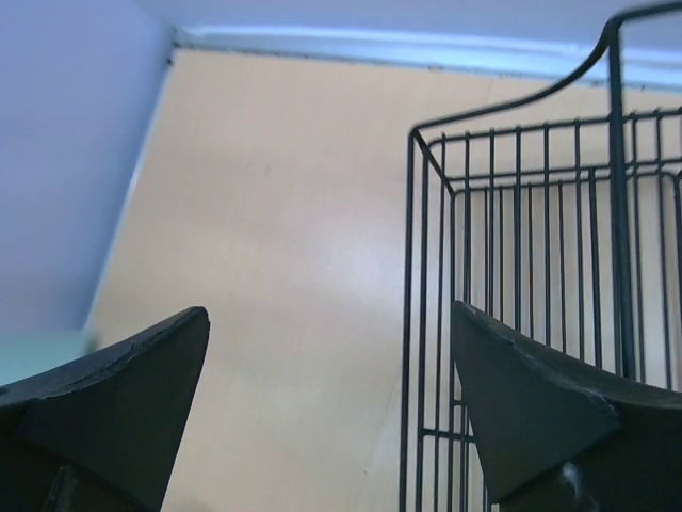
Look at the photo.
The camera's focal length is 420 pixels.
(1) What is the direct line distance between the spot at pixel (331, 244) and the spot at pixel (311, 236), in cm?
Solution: 3.0 cm
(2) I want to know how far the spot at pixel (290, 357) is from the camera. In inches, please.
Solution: 19.4 in
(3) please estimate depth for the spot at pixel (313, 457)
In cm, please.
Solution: 46.7 cm
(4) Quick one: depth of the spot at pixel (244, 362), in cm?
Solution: 52.2 cm
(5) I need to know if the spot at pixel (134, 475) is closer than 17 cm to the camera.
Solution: yes
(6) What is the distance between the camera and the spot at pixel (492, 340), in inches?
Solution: 4.2 in
